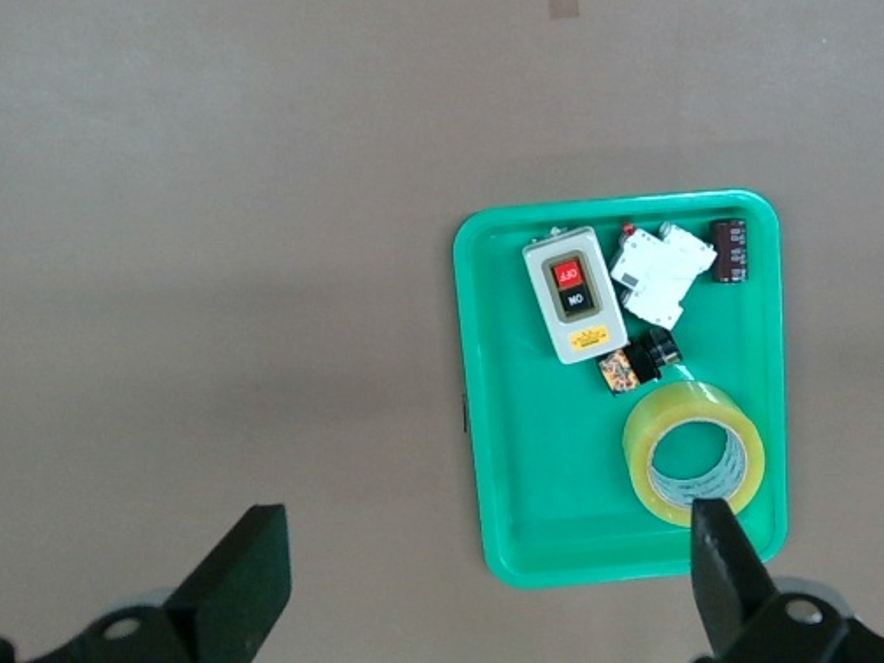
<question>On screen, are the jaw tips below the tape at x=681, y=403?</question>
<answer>yes</answer>
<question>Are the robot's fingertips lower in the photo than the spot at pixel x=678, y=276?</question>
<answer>yes</answer>
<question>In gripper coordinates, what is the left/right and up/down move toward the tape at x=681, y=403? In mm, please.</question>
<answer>right by 126 mm and down by 89 mm</answer>
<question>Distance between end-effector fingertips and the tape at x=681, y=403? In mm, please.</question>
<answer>around 409 mm</answer>
